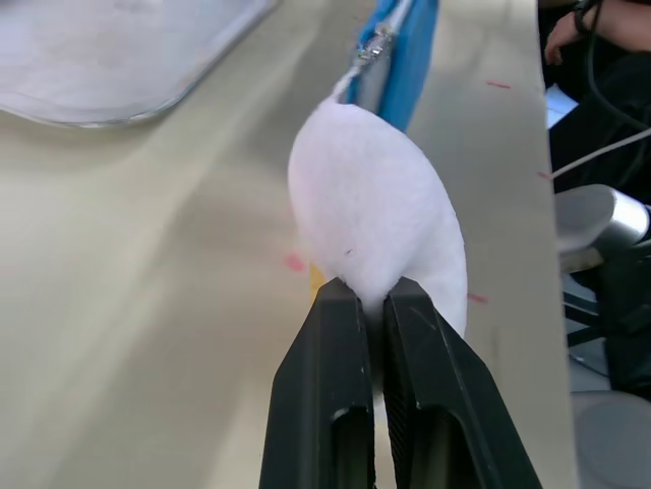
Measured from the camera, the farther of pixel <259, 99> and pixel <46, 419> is pixel <259, 99>.
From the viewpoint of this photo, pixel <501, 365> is 16 centimetres away.
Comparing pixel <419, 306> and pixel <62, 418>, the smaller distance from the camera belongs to pixel <419, 306>.
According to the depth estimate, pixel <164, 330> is 14 centimetres from the camera.
